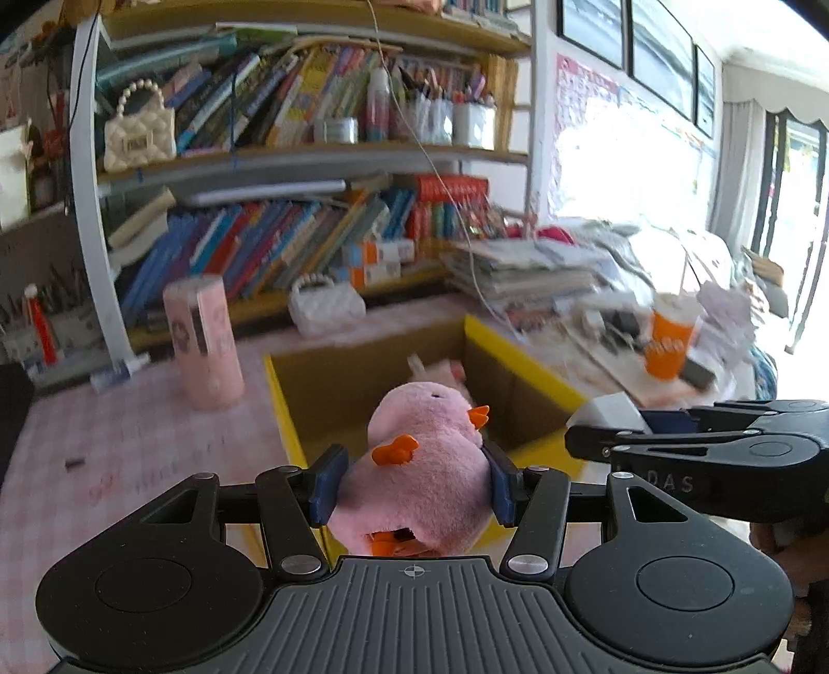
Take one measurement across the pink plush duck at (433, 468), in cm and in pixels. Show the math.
Actual span ≈ 4.4 cm
Edge pixels: (350, 467), (490, 470)
Span in pixels = √((490 - 350)² + (470 - 467)²) = 140 px
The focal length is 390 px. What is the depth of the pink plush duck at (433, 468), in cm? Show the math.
Distance = focal length · actual span / span in pixels = 390 · 4.4 / 140 = 12.3 cm
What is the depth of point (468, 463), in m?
0.116
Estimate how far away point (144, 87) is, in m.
0.378
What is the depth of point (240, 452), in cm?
40.1
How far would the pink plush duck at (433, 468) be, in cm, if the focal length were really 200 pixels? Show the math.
Distance = focal length · actual span / span in pixels = 200 · 4.4 / 140 = 6.3 cm
